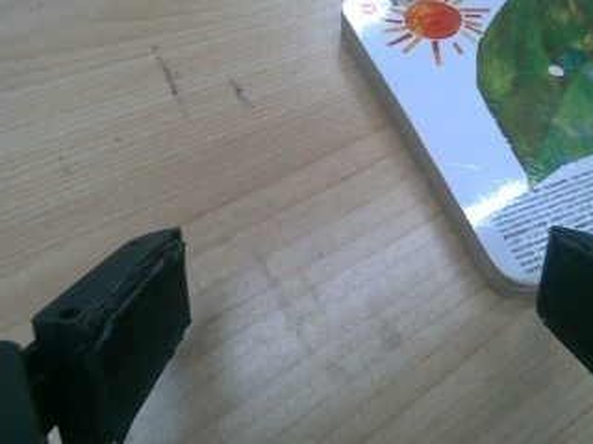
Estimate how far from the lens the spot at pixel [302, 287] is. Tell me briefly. Close to 11.4 cm.
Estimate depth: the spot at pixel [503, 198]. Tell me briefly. Somewhere near 11.6 cm.
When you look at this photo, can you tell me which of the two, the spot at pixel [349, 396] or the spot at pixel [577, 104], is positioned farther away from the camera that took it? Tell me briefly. The spot at pixel [577, 104] is more distant.
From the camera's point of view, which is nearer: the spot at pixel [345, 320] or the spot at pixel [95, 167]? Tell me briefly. the spot at pixel [345, 320]
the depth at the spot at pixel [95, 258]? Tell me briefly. Around 12.0 cm.
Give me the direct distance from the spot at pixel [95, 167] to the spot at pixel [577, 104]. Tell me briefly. That's roughly 16.2 cm.
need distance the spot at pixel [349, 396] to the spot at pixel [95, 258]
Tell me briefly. Estimated: 8.2 cm.
